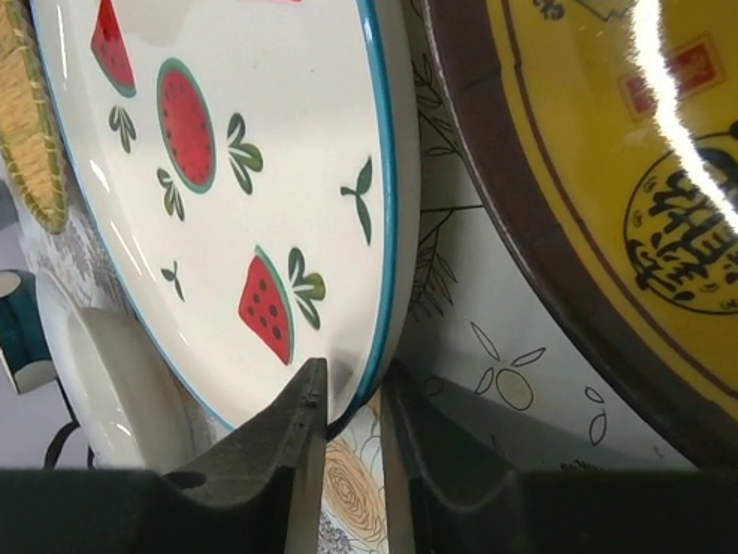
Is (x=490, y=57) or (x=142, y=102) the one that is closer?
(x=490, y=57)

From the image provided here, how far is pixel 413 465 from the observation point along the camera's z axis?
0.082 m

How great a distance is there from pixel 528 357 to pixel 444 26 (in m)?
0.063

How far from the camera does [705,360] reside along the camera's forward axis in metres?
0.073

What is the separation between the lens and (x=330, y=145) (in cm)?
13.0

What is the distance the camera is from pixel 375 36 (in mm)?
96

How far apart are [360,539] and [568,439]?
4.47 inches

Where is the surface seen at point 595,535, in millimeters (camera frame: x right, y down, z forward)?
(12, 14, 31)

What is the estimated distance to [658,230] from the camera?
0.077 m

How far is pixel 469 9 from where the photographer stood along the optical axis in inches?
3.27

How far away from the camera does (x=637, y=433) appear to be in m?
0.100

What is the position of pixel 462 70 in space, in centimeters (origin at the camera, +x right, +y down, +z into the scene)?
(1.3, -2.9, 8.5)

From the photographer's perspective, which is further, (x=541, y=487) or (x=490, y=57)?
(x=490, y=57)

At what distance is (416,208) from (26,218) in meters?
0.568

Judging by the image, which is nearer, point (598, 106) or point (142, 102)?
point (598, 106)

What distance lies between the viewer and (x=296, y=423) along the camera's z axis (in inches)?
3.86

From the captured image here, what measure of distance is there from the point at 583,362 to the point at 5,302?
515mm
